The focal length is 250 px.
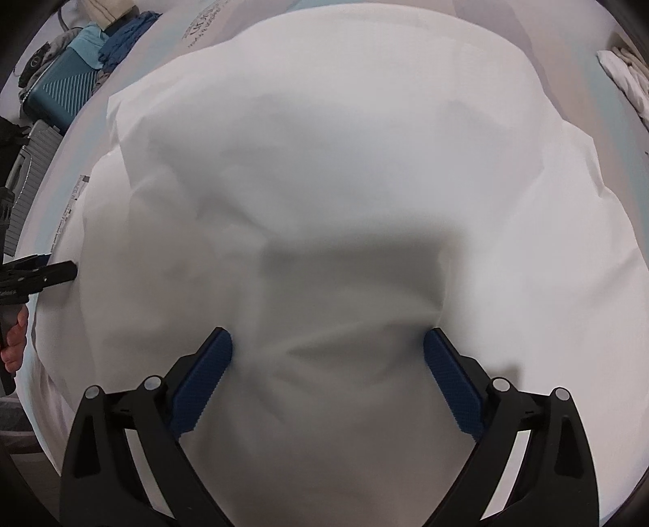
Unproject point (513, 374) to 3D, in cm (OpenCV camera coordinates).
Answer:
(11.1, 6.3, 10.9)

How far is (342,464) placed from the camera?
11.3 centimetres

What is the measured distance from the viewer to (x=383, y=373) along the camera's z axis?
0.125 meters

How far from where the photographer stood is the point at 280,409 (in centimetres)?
12.6

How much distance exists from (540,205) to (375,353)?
15.2cm

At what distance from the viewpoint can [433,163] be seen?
0.443 ft

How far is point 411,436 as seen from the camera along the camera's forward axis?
0.369 feet

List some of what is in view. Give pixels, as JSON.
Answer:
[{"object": "garment", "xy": [332, 170]}, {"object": "teal suitcase", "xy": [61, 93]}]

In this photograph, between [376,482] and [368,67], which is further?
[368,67]

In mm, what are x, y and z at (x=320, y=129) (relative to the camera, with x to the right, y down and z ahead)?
(-4, -90, 143)

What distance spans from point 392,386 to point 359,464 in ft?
0.171

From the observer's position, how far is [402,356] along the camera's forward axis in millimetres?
127

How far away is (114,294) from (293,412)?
0.530 ft

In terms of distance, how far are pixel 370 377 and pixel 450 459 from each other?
0.075 metres

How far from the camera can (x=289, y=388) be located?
5.06 inches

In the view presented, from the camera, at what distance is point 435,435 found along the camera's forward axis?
110mm

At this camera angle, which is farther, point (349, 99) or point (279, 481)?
point (349, 99)
